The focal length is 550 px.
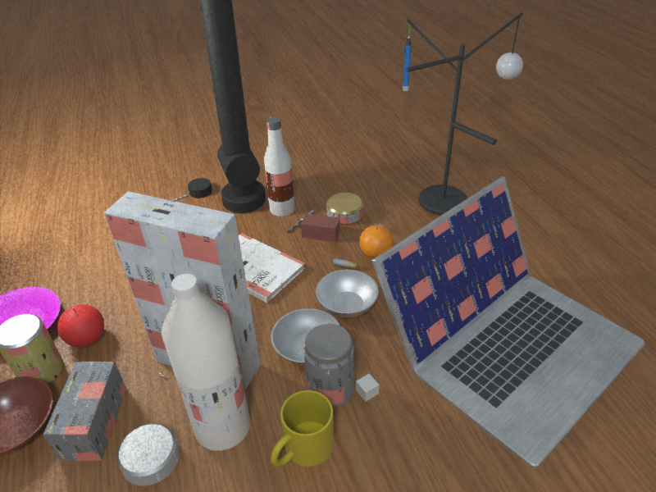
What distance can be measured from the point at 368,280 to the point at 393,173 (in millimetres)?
439

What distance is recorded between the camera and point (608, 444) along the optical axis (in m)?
0.831

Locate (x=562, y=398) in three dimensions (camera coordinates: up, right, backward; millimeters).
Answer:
(-243, 372, -880)

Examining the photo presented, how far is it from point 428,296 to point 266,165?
0.490m

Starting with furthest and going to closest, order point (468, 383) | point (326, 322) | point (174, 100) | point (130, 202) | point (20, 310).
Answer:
point (174, 100)
point (20, 310)
point (326, 322)
point (468, 383)
point (130, 202)

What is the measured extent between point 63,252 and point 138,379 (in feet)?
1.410

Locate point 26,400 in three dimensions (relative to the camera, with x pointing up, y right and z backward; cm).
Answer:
(-25.4, -49.5, -91.2)

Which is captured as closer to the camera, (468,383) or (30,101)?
(468,383)

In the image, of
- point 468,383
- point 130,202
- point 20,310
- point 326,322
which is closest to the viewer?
point 130,202

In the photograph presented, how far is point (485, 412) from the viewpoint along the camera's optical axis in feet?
2.838

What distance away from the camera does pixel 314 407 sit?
33.28 inches

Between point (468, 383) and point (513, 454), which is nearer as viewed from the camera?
point (513, 454)

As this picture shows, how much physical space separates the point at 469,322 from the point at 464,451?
0.805 ft

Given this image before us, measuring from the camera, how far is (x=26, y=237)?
1262 millimetres

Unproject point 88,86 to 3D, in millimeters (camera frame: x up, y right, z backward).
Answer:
(546, -819, -1900)

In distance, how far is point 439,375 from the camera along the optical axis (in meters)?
0.922

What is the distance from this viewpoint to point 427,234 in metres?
0.931

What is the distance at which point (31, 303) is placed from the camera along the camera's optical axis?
1088mm

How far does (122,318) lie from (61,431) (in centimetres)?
29.6

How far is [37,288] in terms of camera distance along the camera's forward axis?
1099 millimetres

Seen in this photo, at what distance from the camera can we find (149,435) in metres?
0.827

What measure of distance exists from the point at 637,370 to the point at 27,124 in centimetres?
173.0
